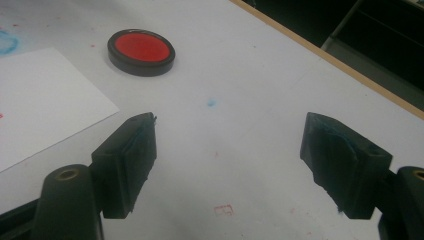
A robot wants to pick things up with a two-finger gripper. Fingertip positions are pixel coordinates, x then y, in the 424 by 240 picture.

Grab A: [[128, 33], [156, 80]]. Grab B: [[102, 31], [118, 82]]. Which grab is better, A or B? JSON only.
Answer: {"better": "A", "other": "slips"}

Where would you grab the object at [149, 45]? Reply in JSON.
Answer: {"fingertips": [[96, 48], [183, 61]]}

